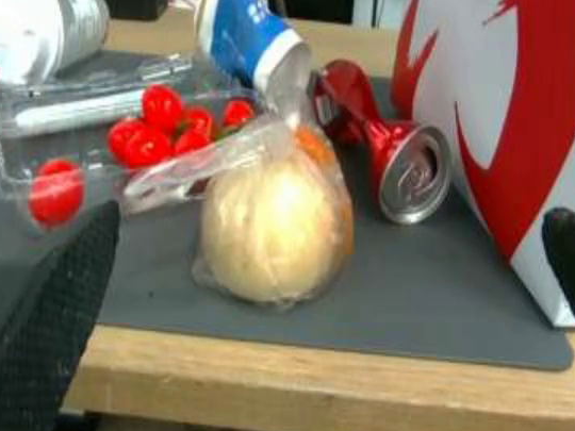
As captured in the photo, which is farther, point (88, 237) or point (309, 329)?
point (309, 329)

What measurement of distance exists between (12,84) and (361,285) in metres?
0.34

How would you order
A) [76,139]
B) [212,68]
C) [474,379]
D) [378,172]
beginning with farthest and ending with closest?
[212,68]
[76,139]
[378,172]
[474,379]

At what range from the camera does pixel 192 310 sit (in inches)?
10.52

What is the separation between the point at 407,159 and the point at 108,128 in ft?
0.81

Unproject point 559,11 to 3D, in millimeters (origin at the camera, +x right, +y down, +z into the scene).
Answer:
(136, -77, 255)

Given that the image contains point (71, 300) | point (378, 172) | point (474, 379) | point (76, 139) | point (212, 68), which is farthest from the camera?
point (212, 68)

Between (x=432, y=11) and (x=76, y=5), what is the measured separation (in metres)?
0.34

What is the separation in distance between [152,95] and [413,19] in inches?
8.80

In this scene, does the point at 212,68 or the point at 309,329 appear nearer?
the point at 309,329

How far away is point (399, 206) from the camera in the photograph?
0.34 metres

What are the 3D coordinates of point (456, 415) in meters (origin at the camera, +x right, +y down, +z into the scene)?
(0.074, 0.066, 0.229)

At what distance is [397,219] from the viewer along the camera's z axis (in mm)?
344

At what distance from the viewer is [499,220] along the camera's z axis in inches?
12.25

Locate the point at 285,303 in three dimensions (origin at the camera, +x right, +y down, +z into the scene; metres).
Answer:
(-0.001, 0.034, 0.270)

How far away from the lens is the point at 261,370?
239 millimetres

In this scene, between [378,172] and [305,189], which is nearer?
[305,189]

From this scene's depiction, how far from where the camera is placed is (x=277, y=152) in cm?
26.6

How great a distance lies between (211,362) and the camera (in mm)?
240

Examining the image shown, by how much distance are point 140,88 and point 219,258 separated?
0.823 feet

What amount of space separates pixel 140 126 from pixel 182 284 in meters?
0.12

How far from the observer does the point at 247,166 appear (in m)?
0.27

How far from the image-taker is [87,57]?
551mm
